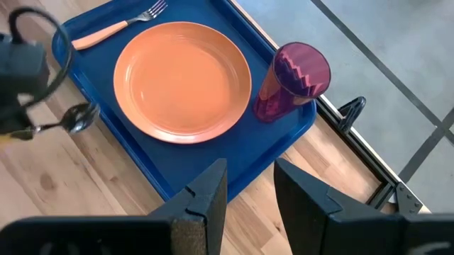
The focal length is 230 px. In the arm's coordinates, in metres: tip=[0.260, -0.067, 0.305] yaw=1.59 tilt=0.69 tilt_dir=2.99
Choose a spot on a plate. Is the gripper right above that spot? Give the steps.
Plate: pixel (183, 86)
Spot straight below the gripper: (213, 194)
Error right in the image ≈ -0.063 m
Error up in the image ≈ 0.203 m
Image right, in the arm's axes = (cos(yaw), sin(yaw)) = (cos(1.59), sin(1.59)) = (-0.019, 1.000)
Image up, in the arm's axes = (-sin(yaw), cos(yaw)) = (-1.000, -0.019)
Move = error right · image right + error up · image up = -0.063 · (-0.019, 1.000) + 0.203 · (-1.000, -0.019) = (-0.202, -0.067) m
Goal = tip + move = (0.260, -0.067) + (-0.202, -0.067) = (0.058, -0.134) m
Length of the move = √((-0.202)² + (-0.067)²) = 0.213 m
Lined up (within 0.02 m)? 0.213 ≥ 0.02, so no
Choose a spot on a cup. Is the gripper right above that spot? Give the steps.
Cup: pixel (296, 81)
Spot straight below the gripper: (213, 194)
Error right in the image ≈ 0.106 m
Error up in the image ≈ 0.148 m
Image right, in the arm's axes = (cos(yaw), sin(yaw)) = (cos(1.59), sin(1.59)) = (-0.019, 1.000)
Image up, in the arm's axes = (-sin(yaw), cos(yaw)) = (-1.000, -0.019)
Move = error right · image right + error up · image up = 0.106 · (-0.019, 1.000) + 0.148 · (-1.000, -0.019) = (-0.150, 0.103) m
Goal = tip + move = (0.260, -0.067) + (-0.150, 0.103) = (0.110, 0.036) m
Length of the move = √((-0.150)² + 0.103²) = 0.182 m
Lined up (within 0.02 m)? 0.182 ≥ 0.02, so no
